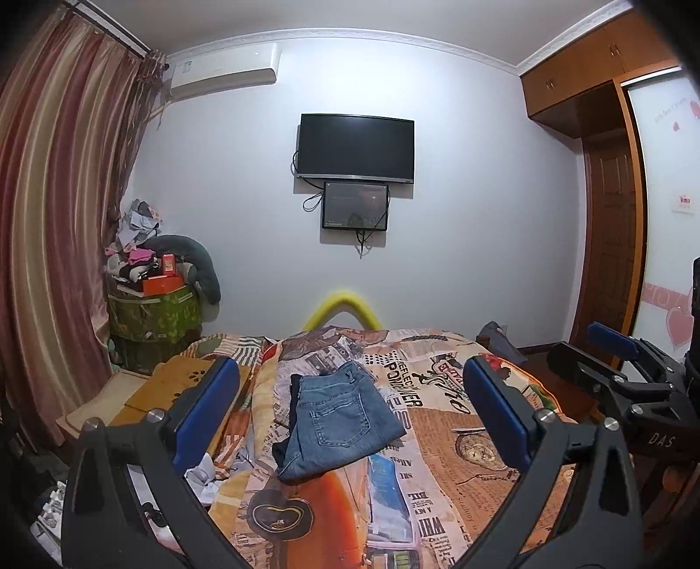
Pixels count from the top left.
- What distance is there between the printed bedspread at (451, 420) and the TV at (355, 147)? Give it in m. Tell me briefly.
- roughly 1.52 meters
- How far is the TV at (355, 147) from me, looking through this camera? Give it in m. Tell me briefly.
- Roughly 1.50 meters.
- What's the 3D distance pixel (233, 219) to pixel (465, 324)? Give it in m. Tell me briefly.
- Somewhere around 1.79 meters.
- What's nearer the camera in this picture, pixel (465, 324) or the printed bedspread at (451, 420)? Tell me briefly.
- Looks like the printed bedspread at (451, 420).
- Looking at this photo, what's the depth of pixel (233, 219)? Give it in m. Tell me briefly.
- Roughly 1.60 meters from the viewpoint.
